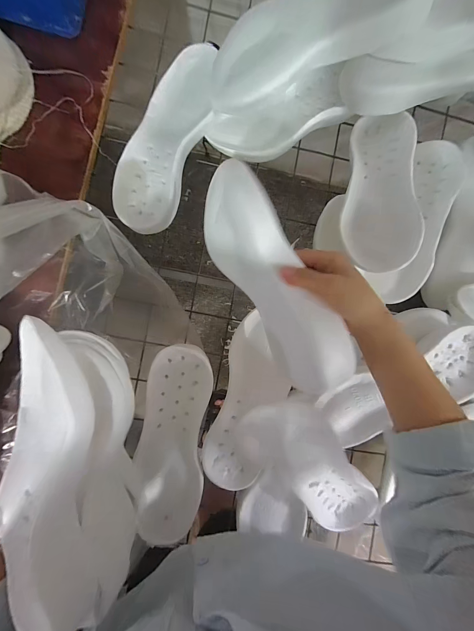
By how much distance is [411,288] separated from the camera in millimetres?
417

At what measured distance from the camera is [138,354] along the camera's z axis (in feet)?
1.515

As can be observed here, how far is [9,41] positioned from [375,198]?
59.3 cm

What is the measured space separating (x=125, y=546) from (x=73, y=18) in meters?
0.732

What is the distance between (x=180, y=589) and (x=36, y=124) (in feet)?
2.164

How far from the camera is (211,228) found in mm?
363

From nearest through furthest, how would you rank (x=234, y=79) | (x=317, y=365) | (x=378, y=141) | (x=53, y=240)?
(x=317, y=365) → (x=53, y=240) → (x=234, y=79) → (x=378, y=141)

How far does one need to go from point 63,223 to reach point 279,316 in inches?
11.82

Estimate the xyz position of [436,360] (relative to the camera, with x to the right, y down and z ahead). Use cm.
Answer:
(29.5, 6.7, 40.4)

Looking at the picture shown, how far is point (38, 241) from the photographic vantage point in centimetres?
34.5

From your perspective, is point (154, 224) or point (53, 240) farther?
point (154, 224)

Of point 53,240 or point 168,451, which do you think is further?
point 168,451

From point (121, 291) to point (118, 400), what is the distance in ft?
0.698

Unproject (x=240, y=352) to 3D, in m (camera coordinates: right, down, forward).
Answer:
(0.005, 0.061, 0.443)

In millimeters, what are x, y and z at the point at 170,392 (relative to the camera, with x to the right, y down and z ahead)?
(-106, 125, 438)

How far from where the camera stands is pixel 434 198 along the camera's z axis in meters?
0.449

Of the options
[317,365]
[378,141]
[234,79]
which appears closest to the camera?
[317,365]

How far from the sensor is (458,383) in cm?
39.8

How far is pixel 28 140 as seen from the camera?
41.5 cm

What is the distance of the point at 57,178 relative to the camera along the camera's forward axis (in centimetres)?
44.4

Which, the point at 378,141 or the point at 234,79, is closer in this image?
the point at 234,79

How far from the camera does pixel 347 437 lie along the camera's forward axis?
1.435 feet

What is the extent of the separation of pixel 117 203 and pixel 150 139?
115 mm
